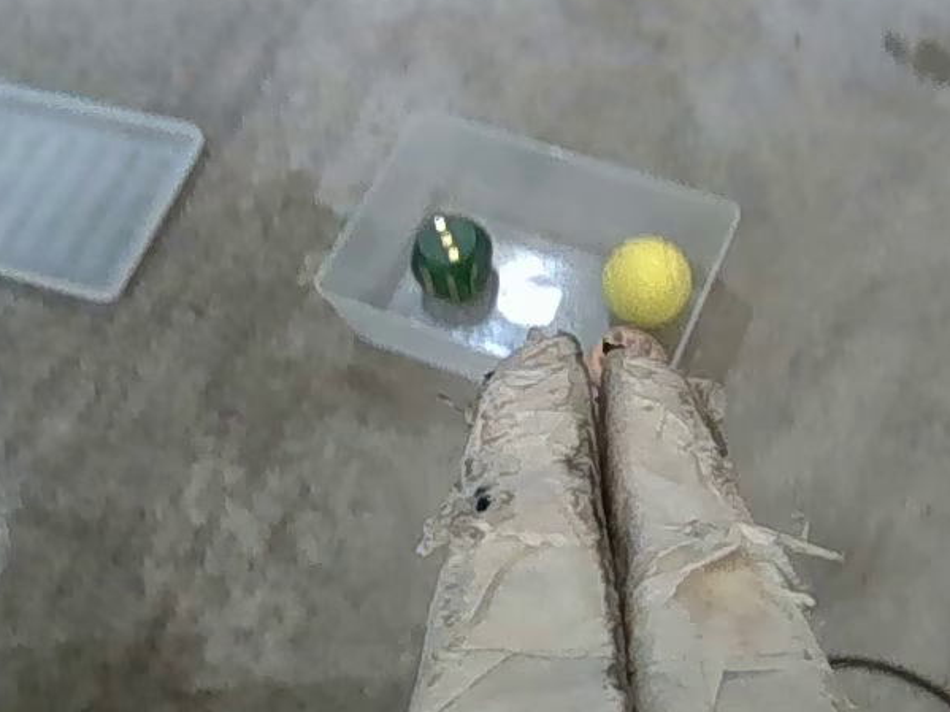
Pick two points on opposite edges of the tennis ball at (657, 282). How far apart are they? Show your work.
True span ≈ 6.2 cm
Opposite edges: (603, 282), (690, 282)
Apparent span = 690 − 603 = 87 px
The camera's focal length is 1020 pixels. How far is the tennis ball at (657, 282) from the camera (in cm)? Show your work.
Distance = focal length × true span / apparent span = 1020 × 6.2 / 87 = 72.7 cm
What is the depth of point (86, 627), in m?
0.729
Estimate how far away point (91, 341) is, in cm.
82.5
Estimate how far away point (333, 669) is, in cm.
69.9
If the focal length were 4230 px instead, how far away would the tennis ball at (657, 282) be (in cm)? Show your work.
Distance = focal length × true span / apparent span = 4230 × 6.2 / 87 = 301.4 cm
